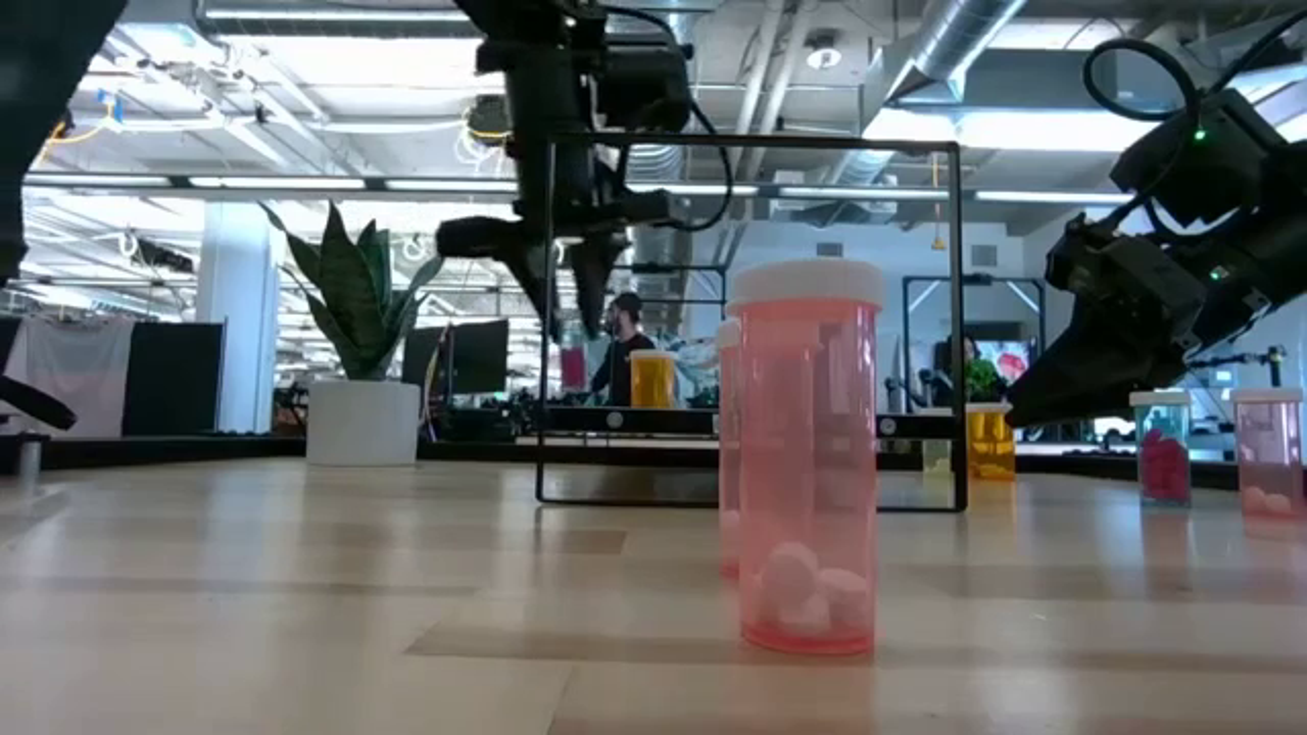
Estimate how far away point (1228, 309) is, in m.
0.393
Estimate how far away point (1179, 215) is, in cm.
42.9
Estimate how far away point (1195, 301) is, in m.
0.339
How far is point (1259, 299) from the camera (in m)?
0.384
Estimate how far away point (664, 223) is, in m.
0.445
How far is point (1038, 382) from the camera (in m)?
0.413
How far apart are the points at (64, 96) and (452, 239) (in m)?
0.245
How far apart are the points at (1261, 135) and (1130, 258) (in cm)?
15.4
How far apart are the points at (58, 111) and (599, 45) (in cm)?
35.1
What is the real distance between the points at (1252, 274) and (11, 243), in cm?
74.3
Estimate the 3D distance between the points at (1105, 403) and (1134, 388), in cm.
5.9
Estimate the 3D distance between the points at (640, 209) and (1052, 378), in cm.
28.1
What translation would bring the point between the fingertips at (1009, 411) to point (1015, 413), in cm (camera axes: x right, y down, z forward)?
1.5, 0.3, 2.0
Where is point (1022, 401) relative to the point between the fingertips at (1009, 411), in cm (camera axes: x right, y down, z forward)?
-0.8, -0.8, -2.8
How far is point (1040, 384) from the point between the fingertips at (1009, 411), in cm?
3.8
